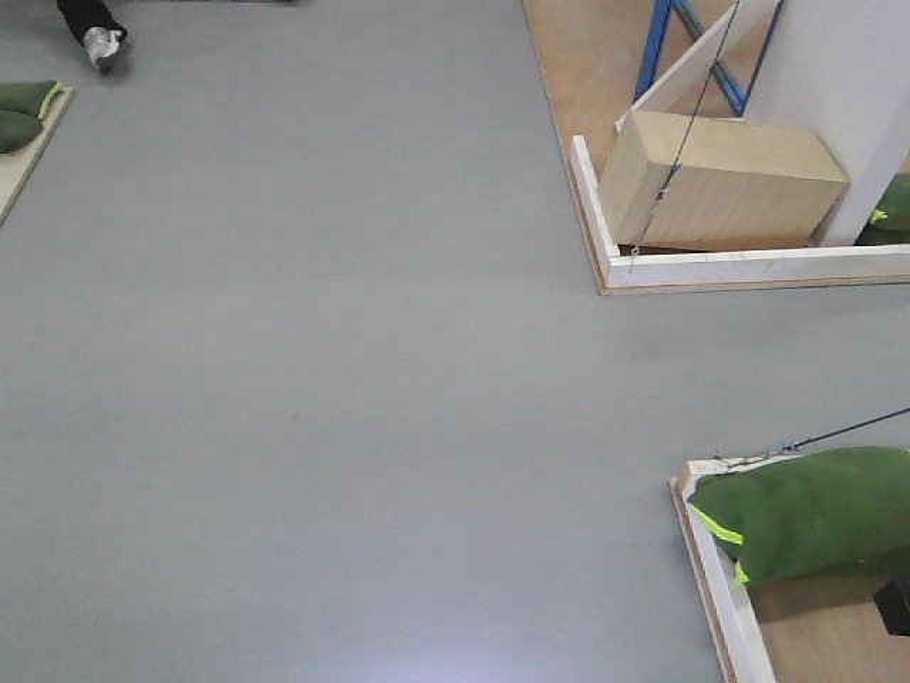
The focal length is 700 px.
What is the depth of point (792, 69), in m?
1.87
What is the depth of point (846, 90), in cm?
162.7
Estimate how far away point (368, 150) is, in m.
2.17
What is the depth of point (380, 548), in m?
1.33
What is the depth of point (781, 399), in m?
1.57
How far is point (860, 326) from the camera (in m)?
1.69
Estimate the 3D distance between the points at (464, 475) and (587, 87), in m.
1.58
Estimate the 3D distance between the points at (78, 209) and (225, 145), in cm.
47.1
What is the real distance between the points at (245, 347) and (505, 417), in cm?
64.2
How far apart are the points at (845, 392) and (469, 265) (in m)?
0.93
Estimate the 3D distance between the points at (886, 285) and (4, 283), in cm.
222.2
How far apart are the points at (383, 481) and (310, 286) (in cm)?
59.3
